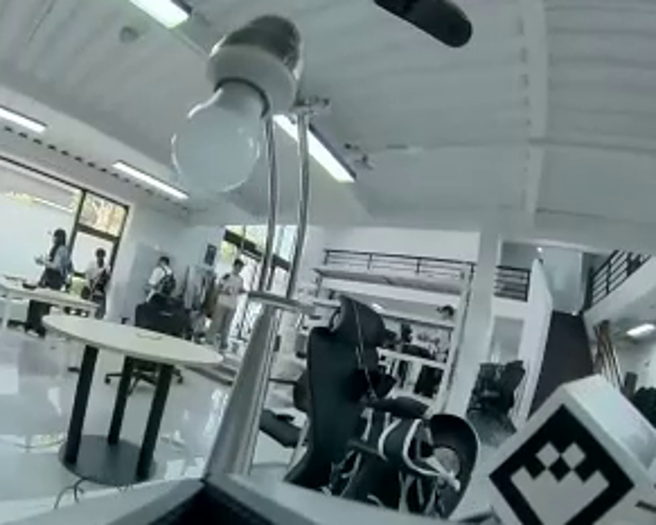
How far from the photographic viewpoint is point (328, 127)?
3306 millimetres

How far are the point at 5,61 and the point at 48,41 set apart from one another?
2.260ft

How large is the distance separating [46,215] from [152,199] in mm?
1578

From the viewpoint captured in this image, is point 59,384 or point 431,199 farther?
point 431,199

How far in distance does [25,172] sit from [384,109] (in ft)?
14.961

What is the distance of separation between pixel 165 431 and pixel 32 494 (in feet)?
4.055

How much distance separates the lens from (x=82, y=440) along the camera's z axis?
1458 millimetres

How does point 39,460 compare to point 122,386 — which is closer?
point 39,460

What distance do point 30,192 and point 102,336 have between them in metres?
4.019

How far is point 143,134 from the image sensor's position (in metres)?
3.580

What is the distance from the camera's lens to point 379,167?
3.938 meters

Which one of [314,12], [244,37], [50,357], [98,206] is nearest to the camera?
[244,37]

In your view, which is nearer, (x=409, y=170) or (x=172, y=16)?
(x=172, y=16)

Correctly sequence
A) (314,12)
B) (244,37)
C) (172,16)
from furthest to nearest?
(314,12), (172,16), (244,37)

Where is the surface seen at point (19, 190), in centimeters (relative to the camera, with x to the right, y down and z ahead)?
(-408.8, -119.1, 341.8)

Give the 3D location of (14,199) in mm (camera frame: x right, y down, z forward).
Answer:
(-4137, -1060, 3373)

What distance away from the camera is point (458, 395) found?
3852 mm

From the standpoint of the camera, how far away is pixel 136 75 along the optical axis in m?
2.576

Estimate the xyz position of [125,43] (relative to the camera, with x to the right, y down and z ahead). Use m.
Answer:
(-1.437, -1.816, 2.184)

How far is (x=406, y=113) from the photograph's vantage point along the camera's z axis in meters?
2.950

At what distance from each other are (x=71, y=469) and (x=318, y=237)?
475.0cm

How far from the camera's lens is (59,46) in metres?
2.070

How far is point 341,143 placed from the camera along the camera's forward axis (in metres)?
3.561
